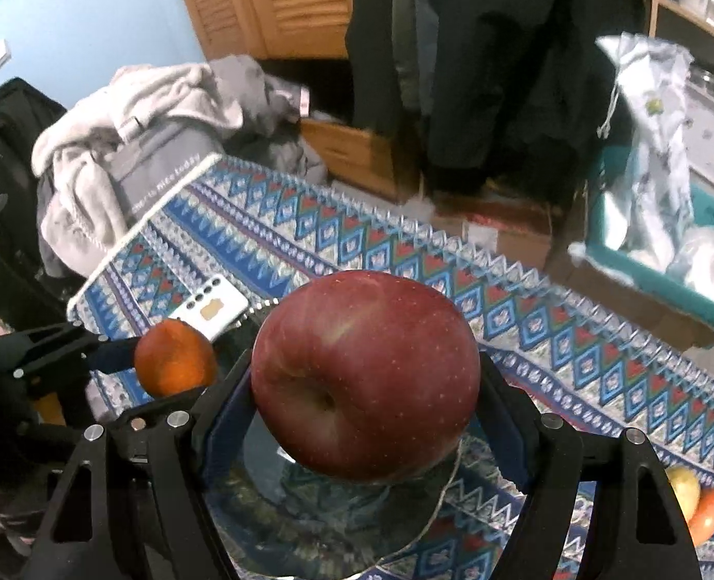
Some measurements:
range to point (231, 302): 35.1 cm.
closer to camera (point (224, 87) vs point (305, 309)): Point (305, 309).
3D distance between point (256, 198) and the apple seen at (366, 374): 40.9 cm.
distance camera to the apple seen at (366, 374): 7.1 cm.
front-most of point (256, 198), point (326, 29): Point (256, 198).
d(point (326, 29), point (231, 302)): 60.4 cm.
